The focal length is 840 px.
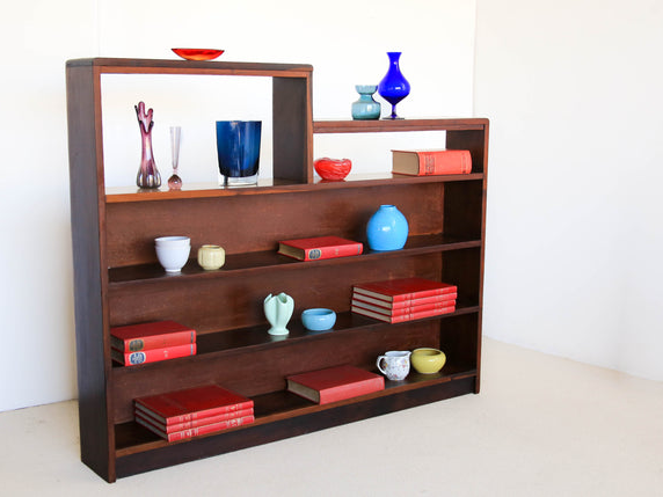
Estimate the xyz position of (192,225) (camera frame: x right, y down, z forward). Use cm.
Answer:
(-58, -10, 348)

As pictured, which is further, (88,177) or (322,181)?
(322,181)

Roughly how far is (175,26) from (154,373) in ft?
5.42

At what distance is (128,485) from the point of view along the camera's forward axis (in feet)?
10.0

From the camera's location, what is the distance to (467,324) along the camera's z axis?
164 inches

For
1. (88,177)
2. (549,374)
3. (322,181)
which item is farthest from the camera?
(549,374)

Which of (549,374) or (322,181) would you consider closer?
(322,181)

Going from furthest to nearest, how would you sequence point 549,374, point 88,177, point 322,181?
point 549,374 → point 322,181 → point 88,177

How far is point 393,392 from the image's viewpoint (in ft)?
12.4

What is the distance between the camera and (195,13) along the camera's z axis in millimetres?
4014

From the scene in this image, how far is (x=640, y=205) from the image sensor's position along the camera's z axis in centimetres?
430

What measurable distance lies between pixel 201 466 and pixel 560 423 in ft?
5.23

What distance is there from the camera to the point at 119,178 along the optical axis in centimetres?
391

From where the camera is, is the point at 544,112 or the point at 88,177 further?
the point at 544,112

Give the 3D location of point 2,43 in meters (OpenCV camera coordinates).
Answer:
(-1.40, -0.87, 3.57)

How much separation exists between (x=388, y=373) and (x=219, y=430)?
932mm

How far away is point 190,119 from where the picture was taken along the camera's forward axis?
4065 millimetres

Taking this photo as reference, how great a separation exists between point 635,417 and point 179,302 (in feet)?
6.91

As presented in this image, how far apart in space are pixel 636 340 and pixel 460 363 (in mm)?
968

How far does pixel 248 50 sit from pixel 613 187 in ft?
6.67

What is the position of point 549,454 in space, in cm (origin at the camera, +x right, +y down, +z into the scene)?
(88, 83, 337)

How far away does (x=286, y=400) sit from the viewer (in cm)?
365

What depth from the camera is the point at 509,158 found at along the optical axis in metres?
4.94
